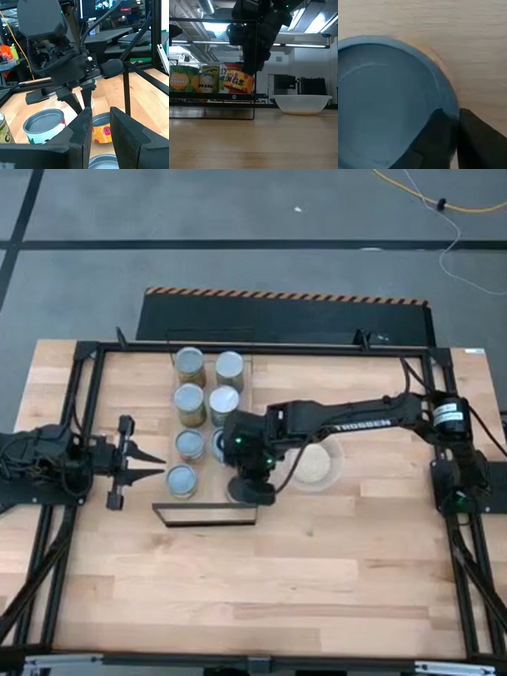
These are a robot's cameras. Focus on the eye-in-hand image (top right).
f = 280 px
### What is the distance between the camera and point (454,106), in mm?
110 millimetres.

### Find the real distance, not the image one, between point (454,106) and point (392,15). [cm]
6.6 centimetres.

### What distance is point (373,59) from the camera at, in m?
0.119 metres.

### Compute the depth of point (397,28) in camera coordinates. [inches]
5.9 inches.

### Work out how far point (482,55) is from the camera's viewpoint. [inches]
5.5 inches.

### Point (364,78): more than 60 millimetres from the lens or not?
Yes.

